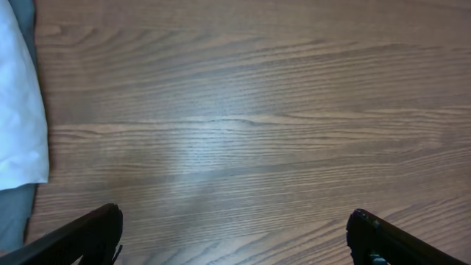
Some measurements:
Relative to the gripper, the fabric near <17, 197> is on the left.
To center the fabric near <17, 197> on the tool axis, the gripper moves 22 cm to the left and 9 cm down.
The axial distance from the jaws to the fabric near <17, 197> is 11 cm.
